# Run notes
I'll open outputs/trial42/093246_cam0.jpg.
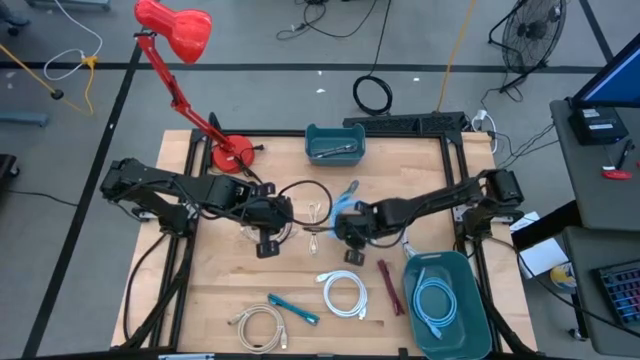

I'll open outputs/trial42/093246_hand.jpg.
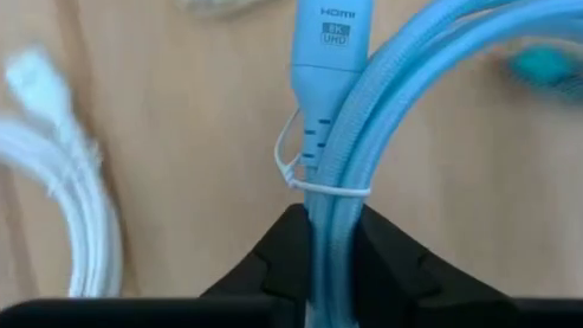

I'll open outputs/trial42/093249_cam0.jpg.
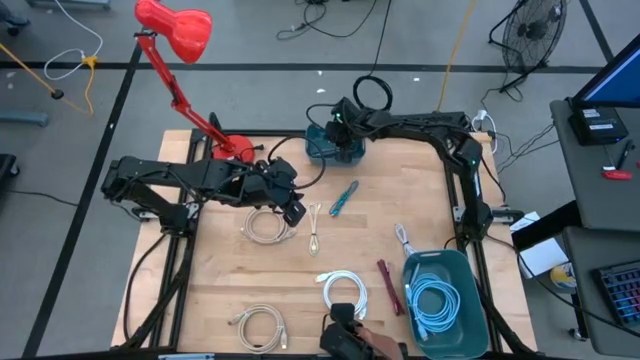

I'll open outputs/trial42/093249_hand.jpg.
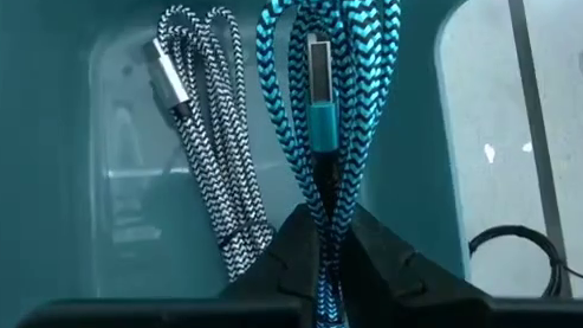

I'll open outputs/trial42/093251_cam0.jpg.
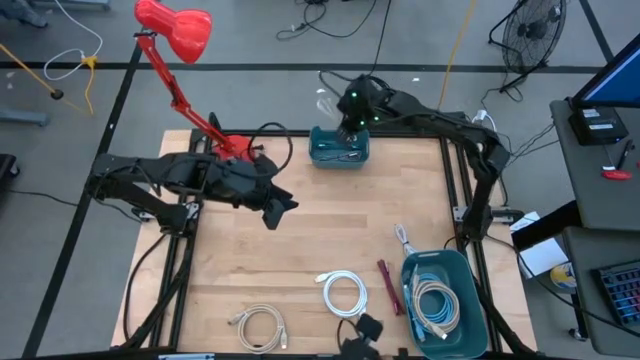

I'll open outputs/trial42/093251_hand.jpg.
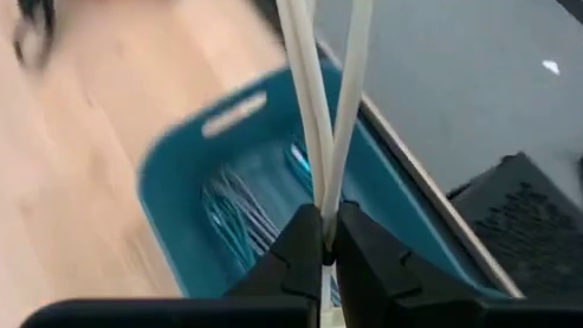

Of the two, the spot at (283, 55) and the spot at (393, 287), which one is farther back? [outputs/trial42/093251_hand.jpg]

The spot at (283, 55)

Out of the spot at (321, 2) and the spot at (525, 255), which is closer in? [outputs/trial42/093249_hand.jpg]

The spot at (321, 2)

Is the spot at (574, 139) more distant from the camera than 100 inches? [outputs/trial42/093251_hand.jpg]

No

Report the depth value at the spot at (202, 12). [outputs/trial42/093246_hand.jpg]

6.7 inches

